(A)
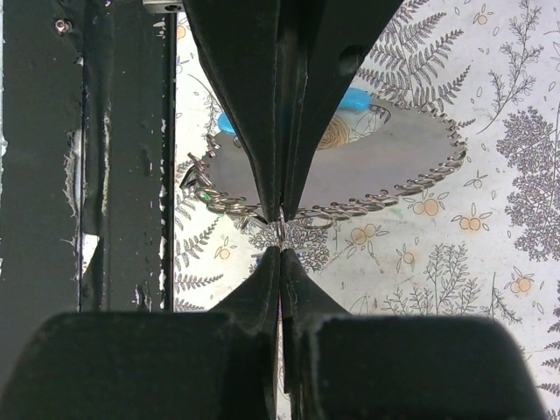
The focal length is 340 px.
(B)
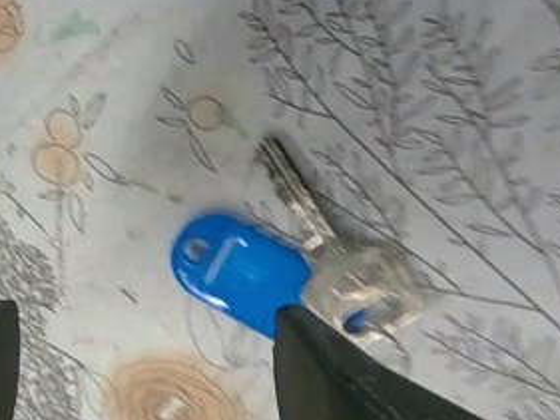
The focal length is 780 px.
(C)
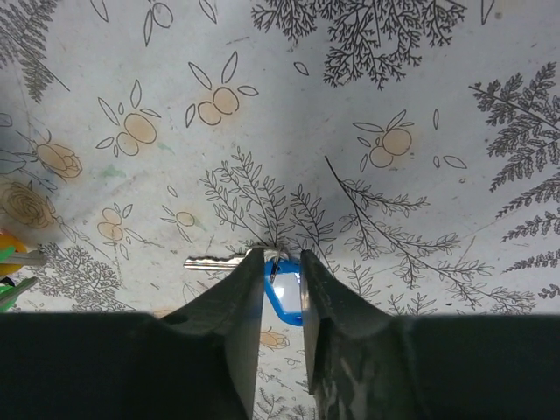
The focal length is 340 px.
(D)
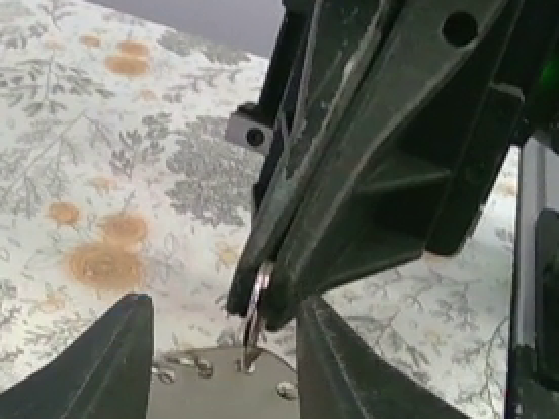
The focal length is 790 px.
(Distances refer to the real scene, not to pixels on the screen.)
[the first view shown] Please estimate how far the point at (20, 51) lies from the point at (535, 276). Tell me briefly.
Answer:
Somewhere around 42.4cm.
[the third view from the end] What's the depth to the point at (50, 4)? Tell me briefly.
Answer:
Looks like 17.3cm.
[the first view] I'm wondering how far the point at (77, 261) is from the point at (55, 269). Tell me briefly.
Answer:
The distance is about 1.7cm.
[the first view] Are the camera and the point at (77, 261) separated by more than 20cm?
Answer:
yes
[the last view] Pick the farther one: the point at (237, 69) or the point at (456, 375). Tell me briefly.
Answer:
Looks like the point at (237, 69).
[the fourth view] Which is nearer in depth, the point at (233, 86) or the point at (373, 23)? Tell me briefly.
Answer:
the point at (373, 23)
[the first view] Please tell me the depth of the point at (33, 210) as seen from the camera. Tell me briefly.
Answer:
That's 24.8cm.
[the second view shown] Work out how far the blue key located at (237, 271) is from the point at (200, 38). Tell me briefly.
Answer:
They're about 5.5cm apart.
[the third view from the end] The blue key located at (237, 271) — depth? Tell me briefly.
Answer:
It's roughly 18.6cm from the lens.
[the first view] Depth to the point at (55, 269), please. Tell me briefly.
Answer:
It's roughly 24.7cm from the lens.
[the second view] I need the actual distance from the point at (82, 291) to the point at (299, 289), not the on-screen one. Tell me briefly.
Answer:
I get 5.9cm.
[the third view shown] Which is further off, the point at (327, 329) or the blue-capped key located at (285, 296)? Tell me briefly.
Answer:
It would be the blue-capped key located at (285, 296).
